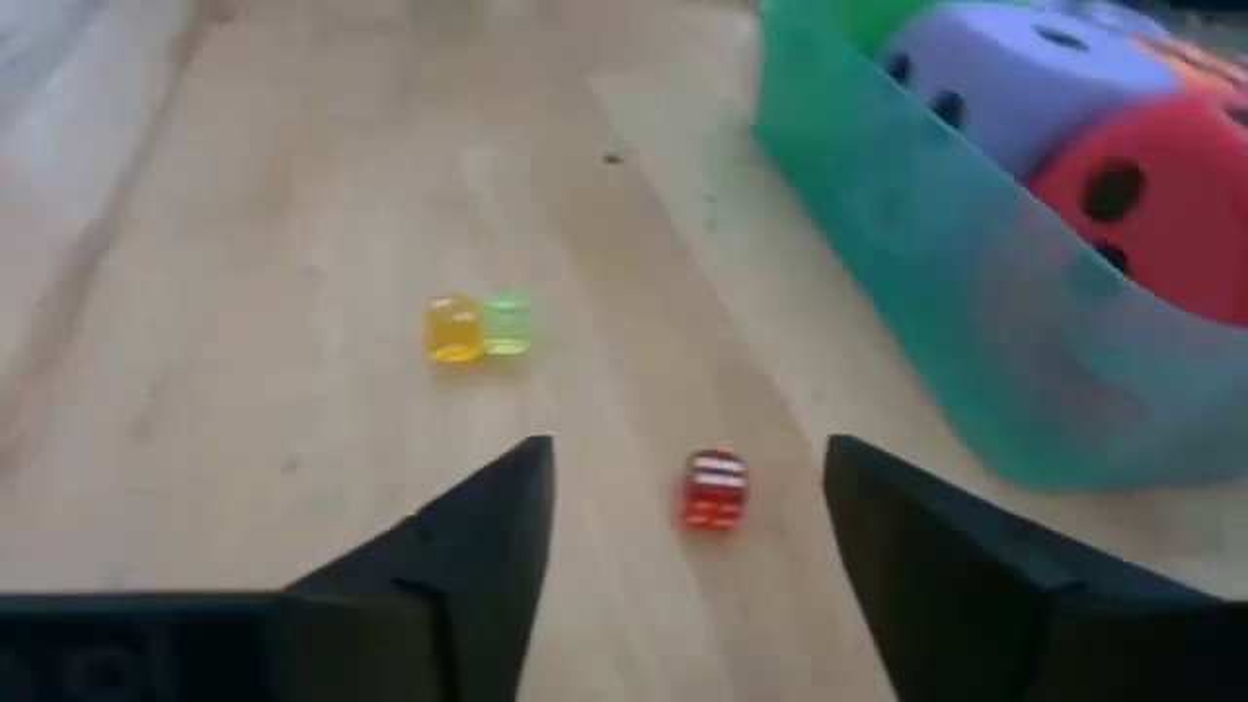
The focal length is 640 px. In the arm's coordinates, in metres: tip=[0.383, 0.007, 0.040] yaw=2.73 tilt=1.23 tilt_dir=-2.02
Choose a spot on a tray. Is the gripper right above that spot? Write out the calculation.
Tray: at (975, 311)
Where the gripper would land: (649, 602)
Offset right in the picture ≈ 0.093 m
Offset up in the picture ≈ 0.079 m
Picture right, in the arm's axes = (cos(yaw), sin(yaw)) = (cos(2.73), sin(2.73)) = (-0.916, 0.400)
Picture up, in the arm's axes = (-sin(yaw), cos(yaw)) = (-0.400, -0.916)
Move = offset right · picture right + offset up · picture up = 0.093 · (-0.916, 0.400) + 0.079 · (-0.400, -0.916) = (-0.117, -0.035) m
Target = tip + move = (0.383, 0.007) + (-0.117, -0.035) = (0.266, -0.028) m
Distance to move = √((-0.117)² + (-0.035)²) = 0.122 m
Lined up (within 0.02 m)? 0.122 ≥ 0.02, so no
